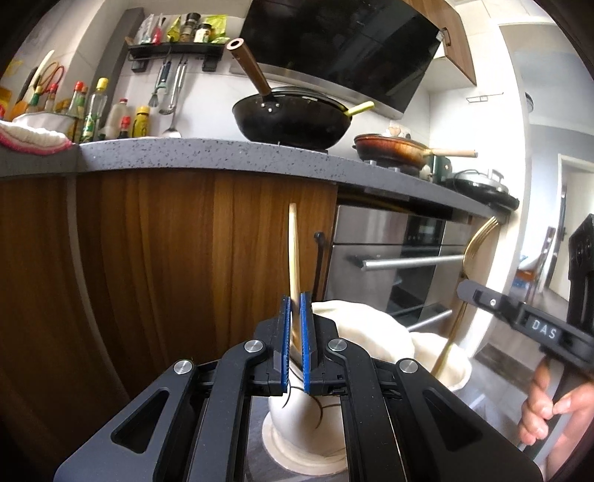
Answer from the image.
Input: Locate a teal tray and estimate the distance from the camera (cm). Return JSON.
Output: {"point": null, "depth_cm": null}
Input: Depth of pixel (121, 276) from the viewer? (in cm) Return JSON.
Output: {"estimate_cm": 29.9}
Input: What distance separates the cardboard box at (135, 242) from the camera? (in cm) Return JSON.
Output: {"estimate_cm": null}
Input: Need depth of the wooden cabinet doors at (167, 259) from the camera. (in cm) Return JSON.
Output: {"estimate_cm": 32.6}
